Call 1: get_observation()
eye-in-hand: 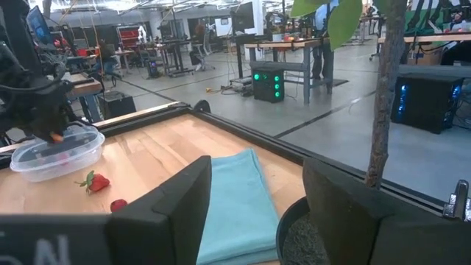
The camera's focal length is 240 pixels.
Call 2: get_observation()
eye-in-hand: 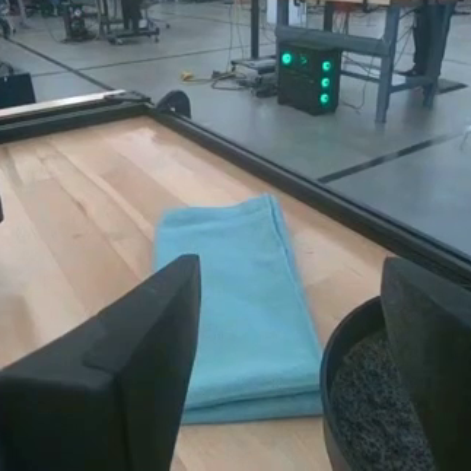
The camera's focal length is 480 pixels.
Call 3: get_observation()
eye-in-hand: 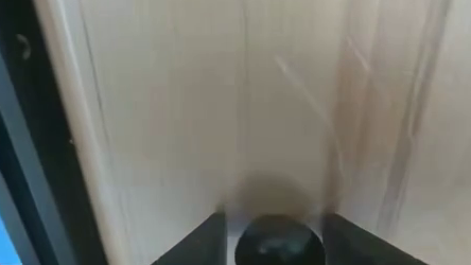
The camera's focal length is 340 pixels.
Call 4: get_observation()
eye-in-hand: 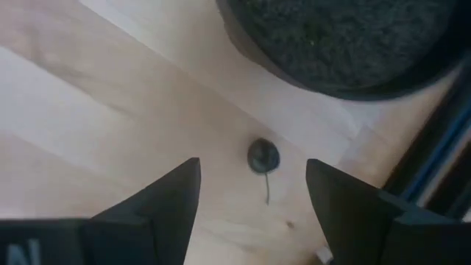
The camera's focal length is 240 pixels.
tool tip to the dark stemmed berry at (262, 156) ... 0.082 meters
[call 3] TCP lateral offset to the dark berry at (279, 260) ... 0.004 meters left
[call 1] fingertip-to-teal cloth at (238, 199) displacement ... 0.006 meters left / 0.165 meters down / 0.207 meters forward
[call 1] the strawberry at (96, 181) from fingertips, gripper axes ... 0.271 meters left / 0.187 meters down / 0.288 meters forward
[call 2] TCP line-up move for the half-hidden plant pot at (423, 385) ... 0.022 meters right / 0.005 meters down
